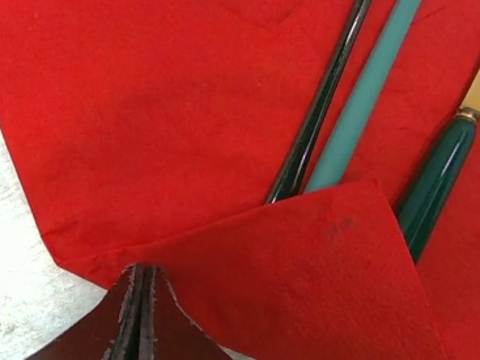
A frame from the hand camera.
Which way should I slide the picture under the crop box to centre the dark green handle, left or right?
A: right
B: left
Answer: B
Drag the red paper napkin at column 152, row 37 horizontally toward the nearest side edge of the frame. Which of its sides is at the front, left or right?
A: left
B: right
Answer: A
